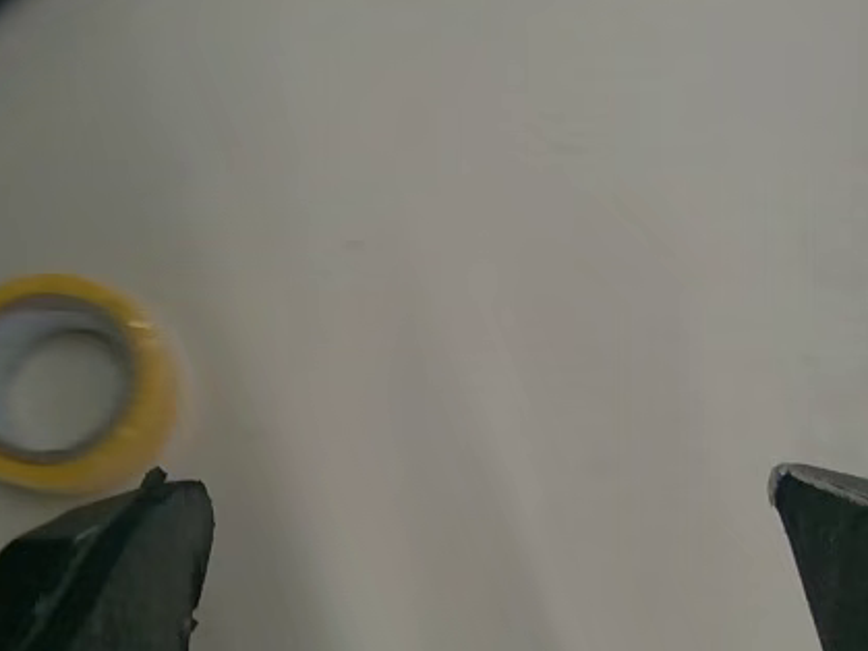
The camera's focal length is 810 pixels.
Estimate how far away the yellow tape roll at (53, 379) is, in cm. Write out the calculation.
Real size ≈ 4.8 cm
Endpoints: (53, 274), (53, 492)
Size in pixels = 492 − 274 = 218 px
Depth = focal length × real size / size in pixels = 810 × 4.8 / 218 = 17.8 cm
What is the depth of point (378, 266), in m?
0.193
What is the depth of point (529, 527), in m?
0.181
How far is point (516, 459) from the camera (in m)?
0.185
